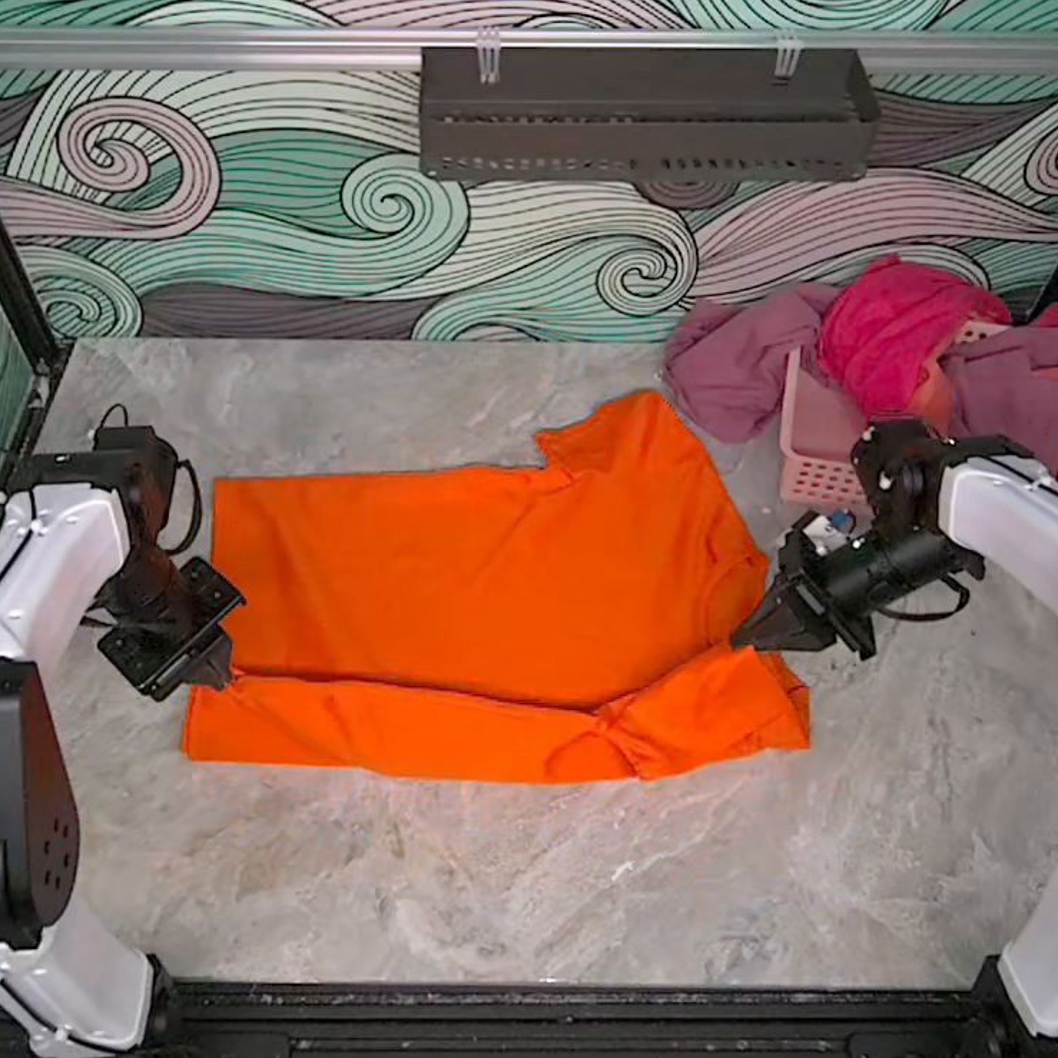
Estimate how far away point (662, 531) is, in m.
1.070
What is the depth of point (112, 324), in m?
1.253
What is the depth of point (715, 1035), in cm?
78.6
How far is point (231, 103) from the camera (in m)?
1.045
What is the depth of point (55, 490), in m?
0.636
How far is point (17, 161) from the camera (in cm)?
108.4
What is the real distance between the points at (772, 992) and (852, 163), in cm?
69.3
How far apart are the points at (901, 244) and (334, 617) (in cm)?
74.3
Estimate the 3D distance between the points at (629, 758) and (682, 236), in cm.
58.9
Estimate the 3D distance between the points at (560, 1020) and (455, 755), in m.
0.211
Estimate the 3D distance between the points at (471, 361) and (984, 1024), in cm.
80.8
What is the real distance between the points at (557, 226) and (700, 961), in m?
0.728
